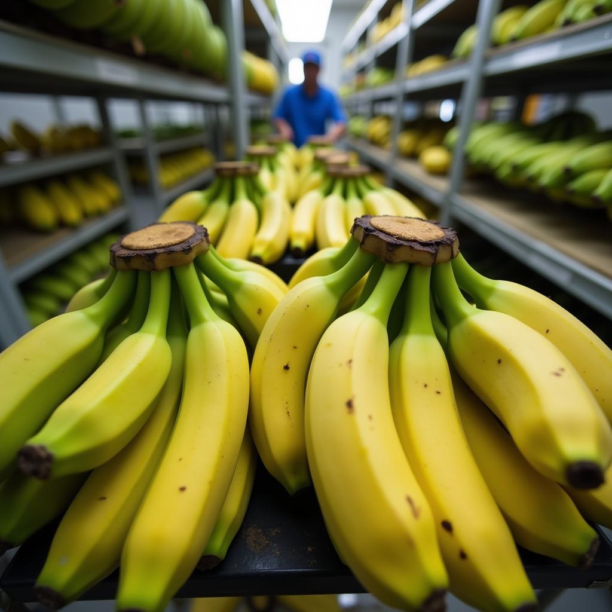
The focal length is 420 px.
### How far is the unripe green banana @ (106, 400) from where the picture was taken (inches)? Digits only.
8.5

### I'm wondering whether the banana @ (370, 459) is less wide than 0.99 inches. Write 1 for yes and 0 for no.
0

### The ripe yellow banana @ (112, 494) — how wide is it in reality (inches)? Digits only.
1.2

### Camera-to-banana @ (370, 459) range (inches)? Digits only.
7.8

